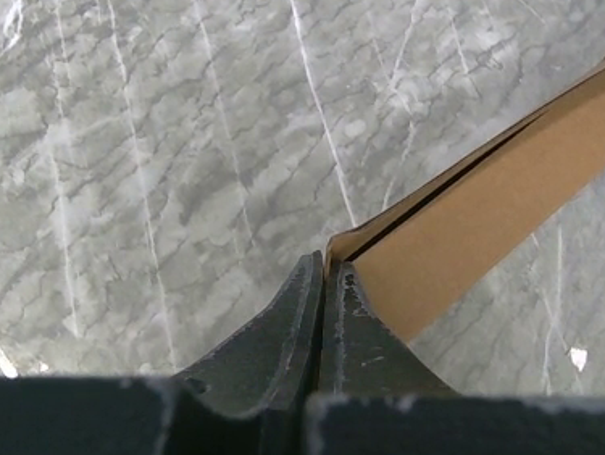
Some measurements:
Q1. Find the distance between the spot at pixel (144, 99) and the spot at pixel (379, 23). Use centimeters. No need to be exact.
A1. 11 cm

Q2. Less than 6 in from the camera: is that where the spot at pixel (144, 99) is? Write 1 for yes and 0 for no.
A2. 0

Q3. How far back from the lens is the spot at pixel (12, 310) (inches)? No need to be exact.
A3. 9 in

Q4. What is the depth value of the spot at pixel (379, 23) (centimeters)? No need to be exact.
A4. 28 cm

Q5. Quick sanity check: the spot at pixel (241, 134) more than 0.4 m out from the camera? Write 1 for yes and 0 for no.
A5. 0

